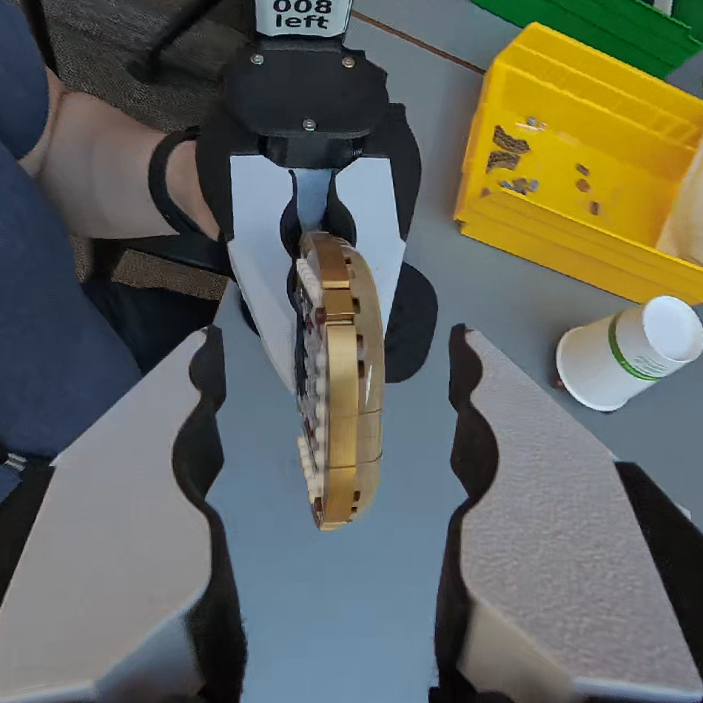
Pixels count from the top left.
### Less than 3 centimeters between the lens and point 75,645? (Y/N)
N

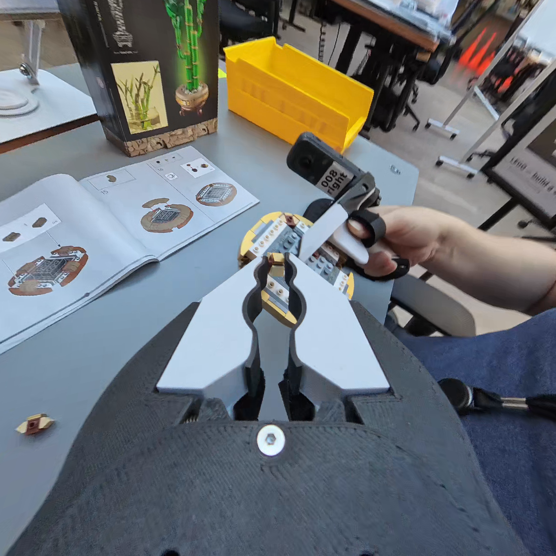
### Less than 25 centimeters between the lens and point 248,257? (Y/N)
Y

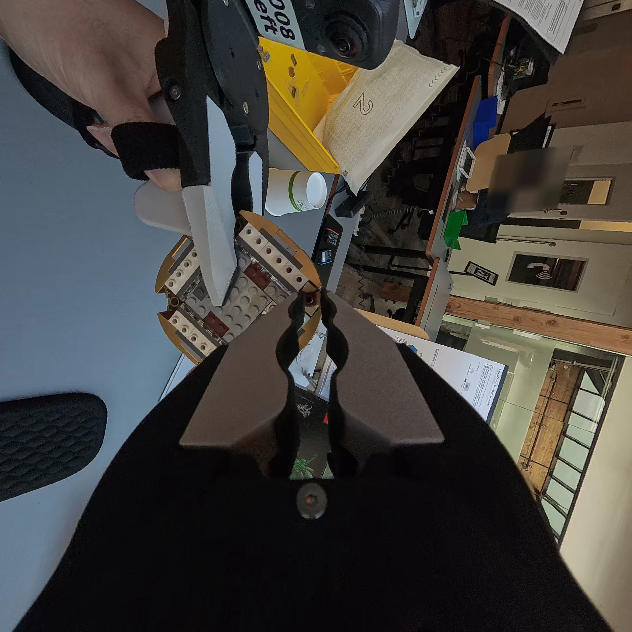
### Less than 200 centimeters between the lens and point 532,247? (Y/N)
N

